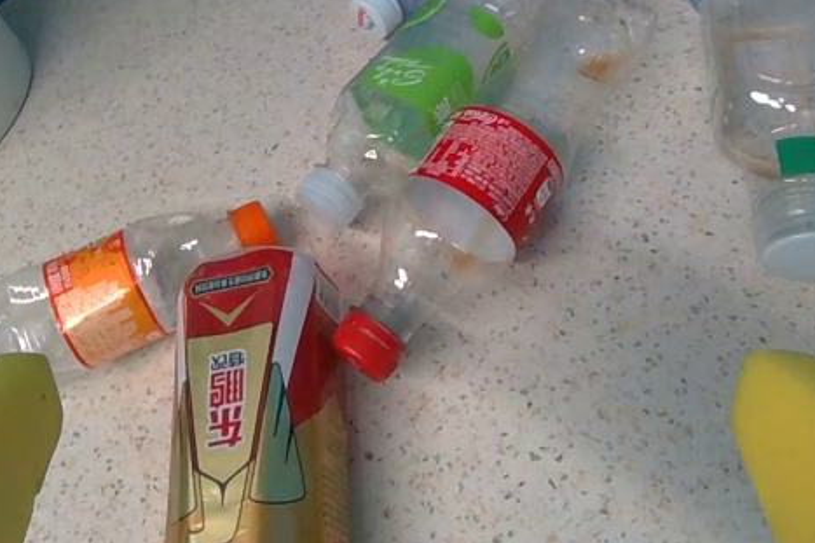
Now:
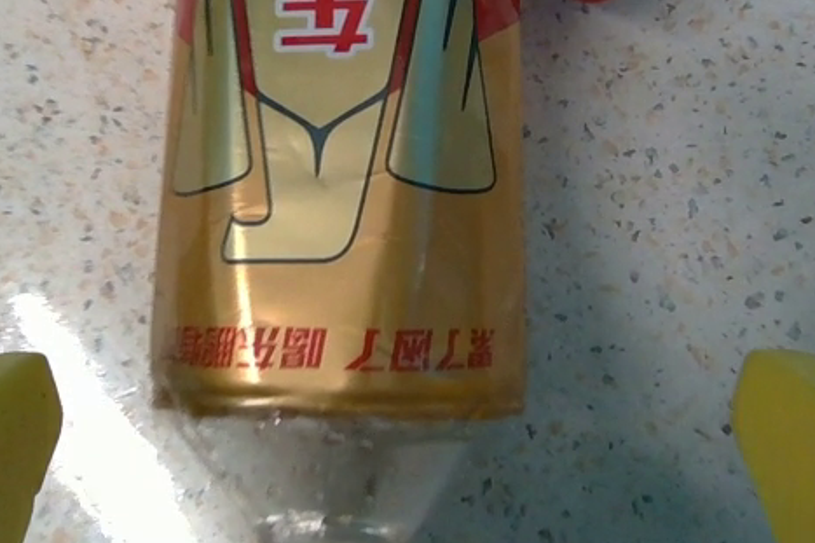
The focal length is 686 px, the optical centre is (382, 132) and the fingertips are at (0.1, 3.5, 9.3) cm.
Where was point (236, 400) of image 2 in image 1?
out of view
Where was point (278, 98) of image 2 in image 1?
[207, 471]
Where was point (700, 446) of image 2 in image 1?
out of view
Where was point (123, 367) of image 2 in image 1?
out of view
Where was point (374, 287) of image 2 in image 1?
out of view
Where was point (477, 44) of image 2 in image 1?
[293, 430]
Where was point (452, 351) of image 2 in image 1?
out of view
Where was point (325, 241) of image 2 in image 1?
[225, 535]
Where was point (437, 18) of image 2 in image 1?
[271, 422]
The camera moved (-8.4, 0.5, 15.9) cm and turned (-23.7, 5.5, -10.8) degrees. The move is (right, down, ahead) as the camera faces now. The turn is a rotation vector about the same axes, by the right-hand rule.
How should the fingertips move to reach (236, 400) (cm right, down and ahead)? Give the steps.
Same point in image 1: out of view, so can't triangulate
Estimated depth ≈ 9.4 cm
Right of the camera = (x - centre x) · depth / focal length = (236 - 382) · 9.4 / 686 = -2.0 cm
Down from the camera = (y - centre y) · depth / focal length = (400 - 132) · 9.4 / 686 = 3.7 cm
Offset = (right, down, depth) - fingertips = (-2.0, 3.7, 9.4) - (0.1, 3.5, 9.3) = (-2.1, 0.2, 0.1) cm
Between the fingers? maybe
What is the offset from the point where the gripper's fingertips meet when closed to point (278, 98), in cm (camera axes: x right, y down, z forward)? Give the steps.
Same point in image 1: (207, 471)
Lens distortion: small
Without the rotation = (207, 471) rotated by (23.7, -5.5, 10.8) degrees = (124, 129)
Parallax in x = 124 - 278 = -154 px
Pixels from centre = 124 - 382 = -258 px
Depth = (focal length · move right - pixels from centre · move ahead) / parallax = (686 · (-8.4) - (-258) · 15.9) / (-154) = (-5762.4 - (-4102.2)) / (-154) = -1660.2 / (-154) = 10.8 cm
Right of the camera = (x - centre x) · depth / focal length = (278 - 382) · 10.8 / 686 = -1.6 cm
Down from the camera = (y - centre y) · depth / focal length = (98 - 132) · 10.8 / 686 = -0.5 cm
Offset = (right, down, depth) - fingertips = (-1.6, -0.5, 10.8) - (0.1, 3.5, 9.3) = (-1.7, -4.0, 1.5) cm
Between the fingers? no
